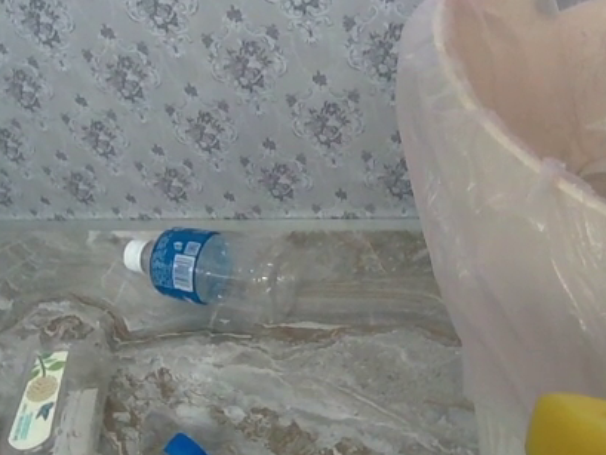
(1) Is the bin seen at (503, 298) located more distant from the camera compared to point (283, 317)? (Y/N)
Solution: N
(2) Which is nearer to us in this shot, point (270, 442) or point (485, 37)?
Solution: point (485, 37)
(3) For my depth test, please say which of point (511, 268) and point (91, 430) is the farther object.
Solution: point (91, 430)
(4) Which of point (411, 263) and point (375, 400) is at the front, depth-wise?
Solution: point (375, 400)
(5) What distance separates point (375, 400) from point (411, 263)? A rough figure will do. Spell it out.
Solution: thirteen centimetres
(6) How far are the bin seen at (503, 298) and point (91, 430) from each other? A rough figure will do. Spell it out.
Solution: thirty-seven centimetres
